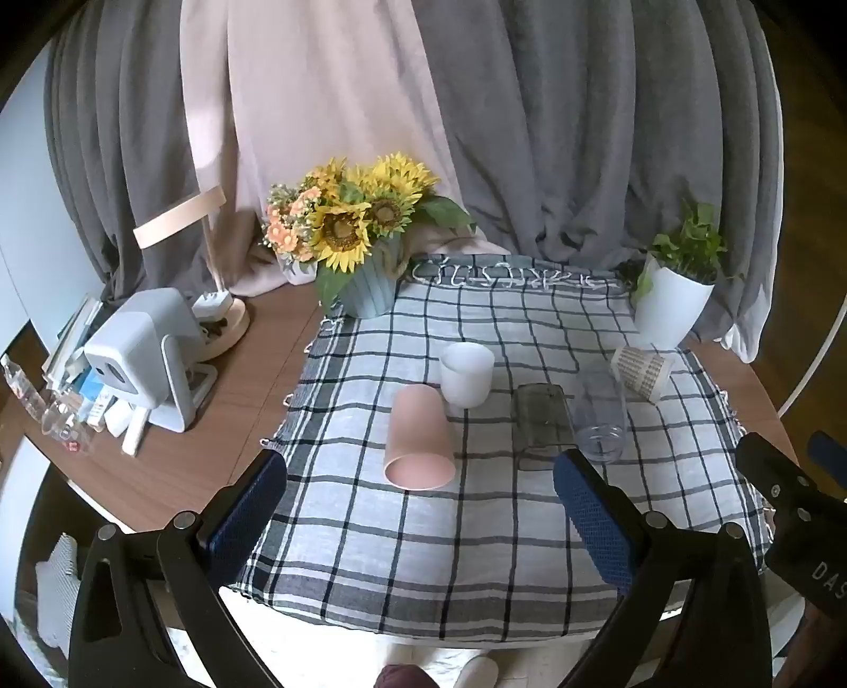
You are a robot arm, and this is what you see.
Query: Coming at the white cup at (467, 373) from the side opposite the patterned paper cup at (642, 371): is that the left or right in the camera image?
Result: left
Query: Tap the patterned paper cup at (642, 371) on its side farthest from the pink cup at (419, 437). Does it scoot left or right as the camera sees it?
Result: left
